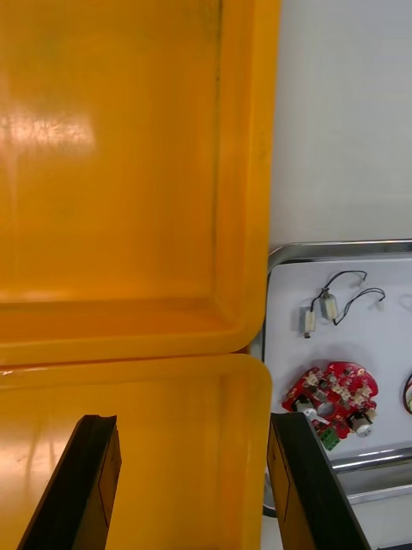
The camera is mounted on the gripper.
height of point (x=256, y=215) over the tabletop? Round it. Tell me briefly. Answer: It's 7 centimetres up.
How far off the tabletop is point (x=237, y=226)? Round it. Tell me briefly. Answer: It's 5 centimetres up.
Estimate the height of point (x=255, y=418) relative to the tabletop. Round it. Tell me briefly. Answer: Its height is 7 centimetres.
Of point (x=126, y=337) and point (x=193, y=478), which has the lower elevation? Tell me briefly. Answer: It's point (x=193, y=478).
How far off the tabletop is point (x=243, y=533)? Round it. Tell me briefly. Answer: Its height is 6 centimetres.
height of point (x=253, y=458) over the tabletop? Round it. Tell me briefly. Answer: Its height is 7 centimetres.
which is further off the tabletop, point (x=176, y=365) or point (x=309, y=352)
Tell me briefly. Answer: It's point (x=176, y=365).
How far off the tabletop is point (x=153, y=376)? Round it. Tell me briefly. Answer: It's 6 centimetres up.
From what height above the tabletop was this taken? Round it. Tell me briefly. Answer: It's 27 centimetres up.
